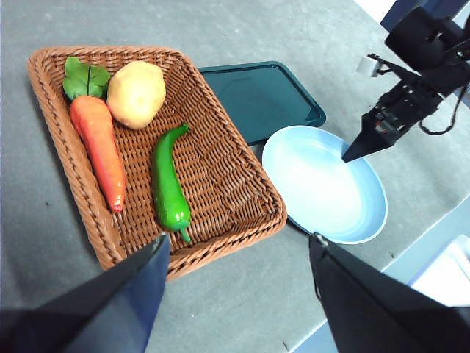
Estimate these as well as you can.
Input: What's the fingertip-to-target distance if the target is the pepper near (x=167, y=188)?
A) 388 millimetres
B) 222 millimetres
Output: B)
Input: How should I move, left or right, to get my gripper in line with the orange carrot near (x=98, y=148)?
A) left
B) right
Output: A)
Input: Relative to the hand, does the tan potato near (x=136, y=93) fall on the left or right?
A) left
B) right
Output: A)
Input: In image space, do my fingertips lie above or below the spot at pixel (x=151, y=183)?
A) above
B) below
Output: B)
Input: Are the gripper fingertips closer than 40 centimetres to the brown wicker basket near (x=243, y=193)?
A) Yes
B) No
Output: A)
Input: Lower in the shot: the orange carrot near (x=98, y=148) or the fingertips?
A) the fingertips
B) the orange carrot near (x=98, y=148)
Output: A)
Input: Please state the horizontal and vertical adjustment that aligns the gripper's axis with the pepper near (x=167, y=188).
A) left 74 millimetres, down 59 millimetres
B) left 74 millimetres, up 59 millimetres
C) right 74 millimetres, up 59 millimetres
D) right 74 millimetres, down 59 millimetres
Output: A)
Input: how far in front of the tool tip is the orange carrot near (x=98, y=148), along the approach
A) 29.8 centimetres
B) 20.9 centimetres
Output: B)
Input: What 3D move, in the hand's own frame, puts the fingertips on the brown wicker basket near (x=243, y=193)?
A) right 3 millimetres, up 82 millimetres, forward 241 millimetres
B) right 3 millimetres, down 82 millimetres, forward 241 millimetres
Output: B)
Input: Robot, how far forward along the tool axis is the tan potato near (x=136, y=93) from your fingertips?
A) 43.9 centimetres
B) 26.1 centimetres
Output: B)
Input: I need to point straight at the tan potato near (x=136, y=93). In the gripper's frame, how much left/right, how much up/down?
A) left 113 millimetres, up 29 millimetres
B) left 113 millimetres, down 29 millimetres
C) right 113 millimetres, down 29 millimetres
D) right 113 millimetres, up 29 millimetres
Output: A)
